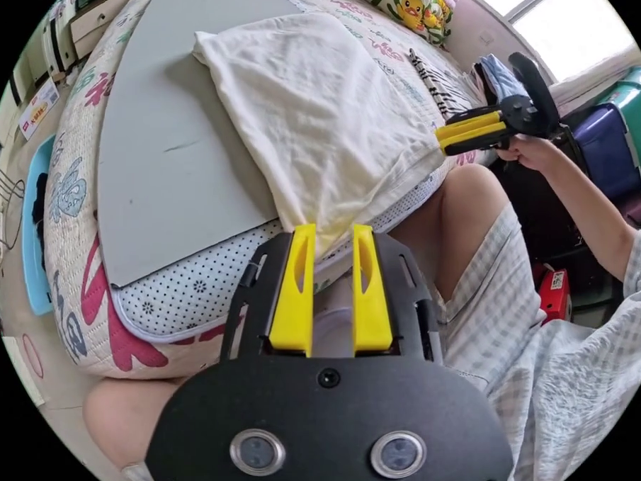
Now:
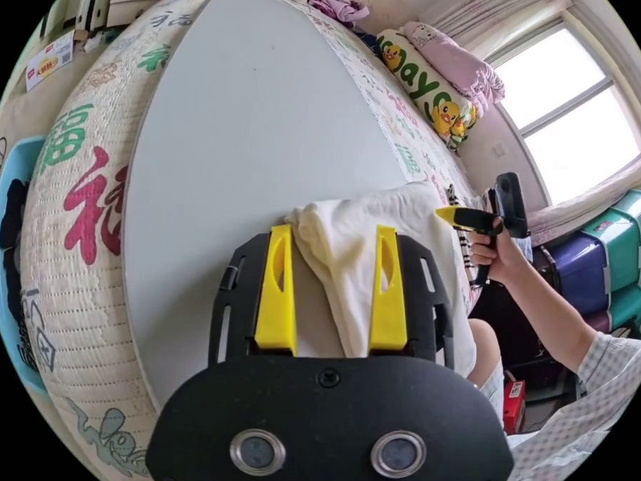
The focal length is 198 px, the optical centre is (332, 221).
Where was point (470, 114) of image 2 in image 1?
[438, 4]
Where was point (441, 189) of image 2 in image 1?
[397, 53]
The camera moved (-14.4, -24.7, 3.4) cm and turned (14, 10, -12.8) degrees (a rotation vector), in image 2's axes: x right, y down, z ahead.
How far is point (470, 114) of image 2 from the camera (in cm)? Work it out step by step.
Match in image 1: (438, 4)
Lens distortion: too large to triangulate
Depth ≈ 95.3 cm
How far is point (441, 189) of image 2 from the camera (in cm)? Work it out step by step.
Match in image 1: (397, 53)
Lens distortion: too large to triangulate
Depth ≈ 58.5 cm
